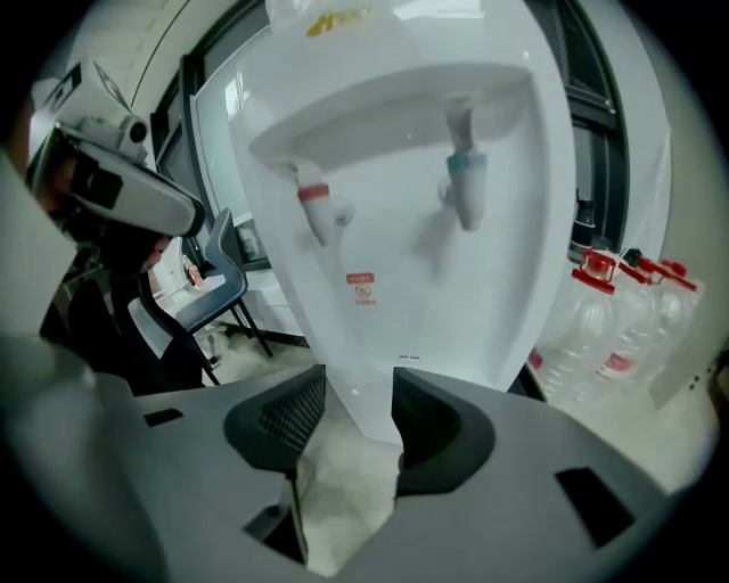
Query: From where this photo was taken, how far away is the spot at (x=244, y=322), in millimeters? Don't use digits.
Result: One thousand forty-eight millimetres
Query: Can you measure the spot at (x=251, y=272) to the spot at (x=412, y=329), in millimeters? Don't use digits.
Result: One thousand three hundred thirteen millimetres
Query: Distance of the spot at (x=251, y=292) relative to the spot at (x=224, y=314), in millimeters? Don't use digits.
Result: Five hundred fifty-two millimetres
Query: Looking at this photo, what's the depth of the spot at (x=251, y=272), in millimeters? Don't use digits.
Result: One thousand one hundred fifty-nine millimetres
Query: The spot at (x=459, y=161) or the spot at (x=251, y=292): which one is farther away from the camera?
Result: The spot at (x=251, y=292)
Query: Guess how far the spot at (x=412, y=329) is from the lens. Measure in millimeters. Don't use digits.
Result: Two hundred thirteen millimetres
Query: Please report the distance between the lens and the spot at (x=358, y=344). Measure in millimeters. Don't use digits.
Result: Two hundred sixty-two millimetres
Query: For this image, determine the depth of the spot at (x=224, y=314). Measure in millimeters. Don't use digits.
Result: One thousand one hundred sixteen millimetres
